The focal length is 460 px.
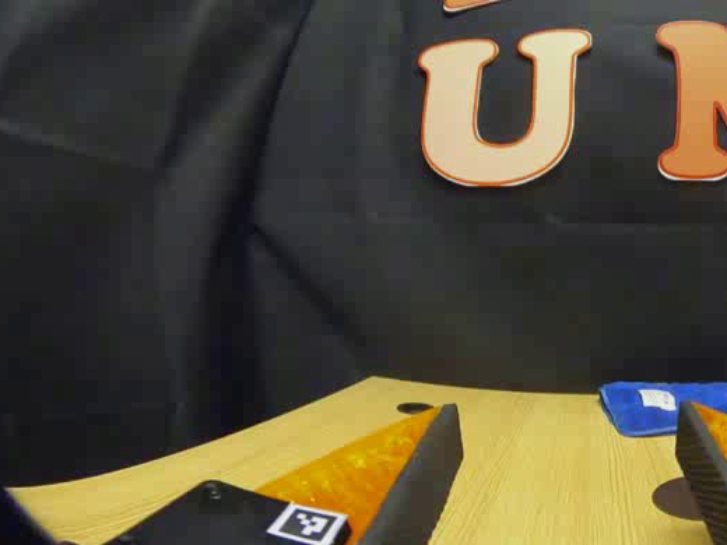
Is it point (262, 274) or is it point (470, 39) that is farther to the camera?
point (262, 274)

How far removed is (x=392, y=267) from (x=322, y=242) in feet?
0.464

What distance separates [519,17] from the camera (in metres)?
0.618

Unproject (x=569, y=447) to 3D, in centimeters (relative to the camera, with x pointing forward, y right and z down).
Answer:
(45.6, 21.9, 24.6)

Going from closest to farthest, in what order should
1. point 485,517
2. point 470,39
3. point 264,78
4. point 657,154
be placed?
point 485,517, point 657,154, point 470,39, point 264,78

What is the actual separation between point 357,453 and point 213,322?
73.0cm

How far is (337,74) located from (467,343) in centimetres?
59.1

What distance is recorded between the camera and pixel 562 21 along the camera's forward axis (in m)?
0.584

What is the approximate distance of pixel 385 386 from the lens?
735 mm

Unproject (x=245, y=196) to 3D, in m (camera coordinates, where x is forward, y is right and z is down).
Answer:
(0.837, -0.237, -0.151)

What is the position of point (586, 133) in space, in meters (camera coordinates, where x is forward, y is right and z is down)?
(0.582, 0.327, -0.242)

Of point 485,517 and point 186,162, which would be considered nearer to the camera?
point 485,517

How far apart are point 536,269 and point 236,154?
0.580 m

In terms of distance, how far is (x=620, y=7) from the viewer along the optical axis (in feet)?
1.749

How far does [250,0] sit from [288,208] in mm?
483

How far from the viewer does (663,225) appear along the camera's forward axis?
0.541 meters

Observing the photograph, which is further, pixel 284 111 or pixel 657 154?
pixel 284 111

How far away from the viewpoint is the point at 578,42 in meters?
0.576

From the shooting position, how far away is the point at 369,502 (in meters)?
0.092

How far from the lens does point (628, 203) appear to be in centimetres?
56.3

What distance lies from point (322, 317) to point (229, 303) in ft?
0.598

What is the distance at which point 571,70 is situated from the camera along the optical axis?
0.583 metres

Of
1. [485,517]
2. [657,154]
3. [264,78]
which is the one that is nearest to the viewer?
[485,517]
